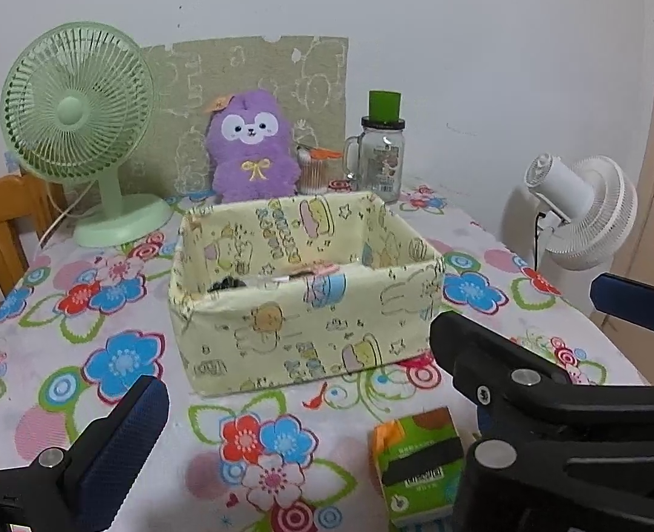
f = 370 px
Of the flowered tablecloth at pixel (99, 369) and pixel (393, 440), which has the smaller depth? pixel (393, 440)
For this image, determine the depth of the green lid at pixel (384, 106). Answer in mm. 549 millimetres
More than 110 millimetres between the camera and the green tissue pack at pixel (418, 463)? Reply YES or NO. YES
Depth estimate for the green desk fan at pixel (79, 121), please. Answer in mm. 354 millimetres
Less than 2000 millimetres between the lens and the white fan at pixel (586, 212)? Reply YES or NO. YES
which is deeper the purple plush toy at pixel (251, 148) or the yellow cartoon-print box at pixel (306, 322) the purple plush toy
